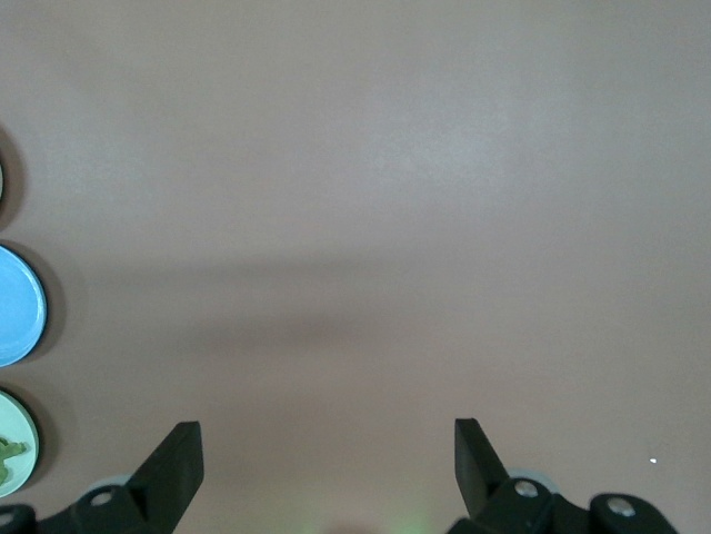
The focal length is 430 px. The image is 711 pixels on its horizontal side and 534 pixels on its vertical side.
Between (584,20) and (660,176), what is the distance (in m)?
0.23

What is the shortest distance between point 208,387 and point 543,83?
65.5cm

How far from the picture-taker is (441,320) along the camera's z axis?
0.63 metres

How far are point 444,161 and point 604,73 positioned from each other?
23.8cm

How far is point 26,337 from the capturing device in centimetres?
65.0

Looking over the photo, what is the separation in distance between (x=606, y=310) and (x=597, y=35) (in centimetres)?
37.6

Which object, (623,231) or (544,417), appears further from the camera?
(544,417)

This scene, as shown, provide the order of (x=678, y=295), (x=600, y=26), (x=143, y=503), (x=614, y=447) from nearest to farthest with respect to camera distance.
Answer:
(x=143, y=503) → (x=600, y=26) → (x=678, y=295) → (x=614, y=447)

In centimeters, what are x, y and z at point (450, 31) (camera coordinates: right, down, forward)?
(12.3, -31.5, 56.7)

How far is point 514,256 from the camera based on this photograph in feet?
2.01

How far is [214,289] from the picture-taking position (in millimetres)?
640

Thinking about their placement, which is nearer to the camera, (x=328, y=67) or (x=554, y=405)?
(x=328, y=67)

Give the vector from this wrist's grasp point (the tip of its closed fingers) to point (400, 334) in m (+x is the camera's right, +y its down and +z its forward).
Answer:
(0.074, 0.037, 0.475)

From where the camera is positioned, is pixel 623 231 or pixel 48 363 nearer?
pixel 623 231

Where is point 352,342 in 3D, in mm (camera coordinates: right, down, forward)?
(-8, 109, 644)

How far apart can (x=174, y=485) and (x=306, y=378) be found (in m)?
0.54

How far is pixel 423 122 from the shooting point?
58.8cm

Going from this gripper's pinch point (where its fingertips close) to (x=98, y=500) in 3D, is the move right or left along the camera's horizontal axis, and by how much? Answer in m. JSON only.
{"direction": "left", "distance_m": 0.051}

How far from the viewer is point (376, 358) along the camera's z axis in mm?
647

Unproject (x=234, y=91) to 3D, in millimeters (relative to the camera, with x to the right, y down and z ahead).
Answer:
(-171, -245, 592)

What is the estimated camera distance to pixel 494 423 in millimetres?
656

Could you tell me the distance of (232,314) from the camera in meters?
0.65

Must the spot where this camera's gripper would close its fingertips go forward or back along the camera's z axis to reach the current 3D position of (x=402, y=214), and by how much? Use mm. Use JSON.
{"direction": "forward", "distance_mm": 446}

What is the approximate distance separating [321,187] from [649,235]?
466 millimetres

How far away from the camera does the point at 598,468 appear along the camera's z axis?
2.170 ft

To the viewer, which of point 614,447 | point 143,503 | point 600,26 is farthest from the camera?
point 614,447

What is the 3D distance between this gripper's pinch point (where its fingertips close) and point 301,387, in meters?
0.52
